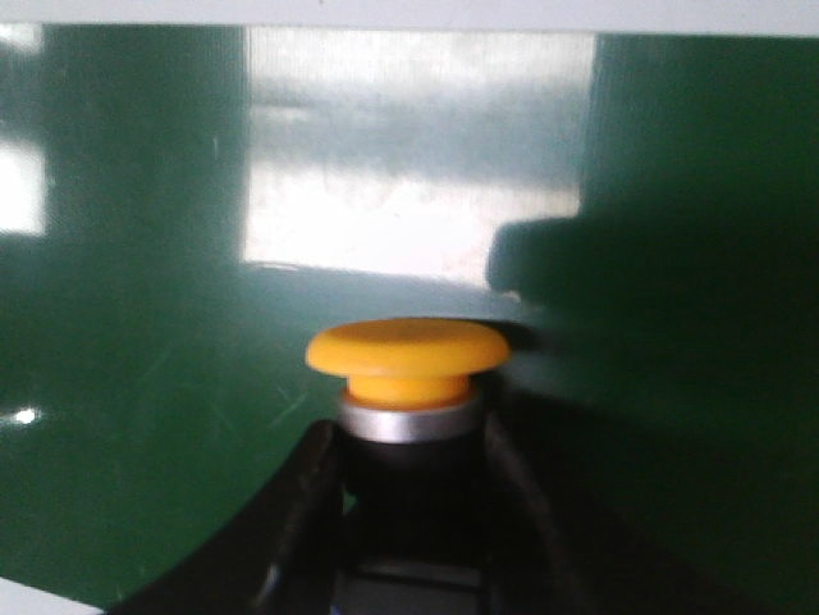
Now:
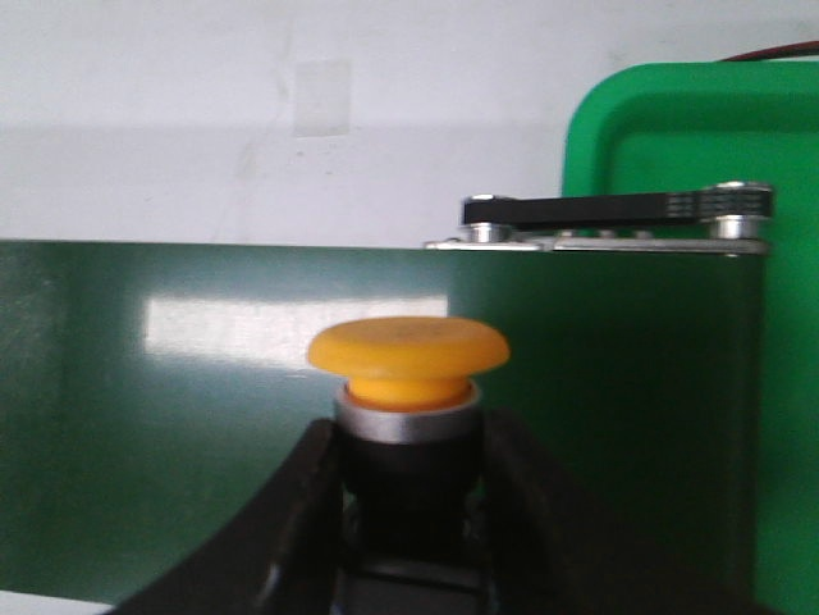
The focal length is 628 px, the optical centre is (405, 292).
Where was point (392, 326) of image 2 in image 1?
moved
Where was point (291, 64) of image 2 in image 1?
out of view
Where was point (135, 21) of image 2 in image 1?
out of view
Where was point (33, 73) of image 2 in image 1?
out of view
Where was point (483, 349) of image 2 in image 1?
moved
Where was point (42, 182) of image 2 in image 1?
out of view
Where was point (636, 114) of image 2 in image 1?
out of view
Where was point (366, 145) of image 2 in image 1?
out of view
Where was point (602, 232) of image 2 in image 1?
out of view
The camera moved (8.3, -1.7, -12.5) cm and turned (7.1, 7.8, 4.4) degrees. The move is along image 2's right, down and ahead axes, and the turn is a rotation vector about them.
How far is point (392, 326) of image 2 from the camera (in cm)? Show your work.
Match in image 1: it moved, so can't triangulate
Estimated depth: about 11.8 cm
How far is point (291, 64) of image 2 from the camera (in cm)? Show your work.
Match in image 1: out of view, so can't triangulate
Estimated depth: about 34.3 cm
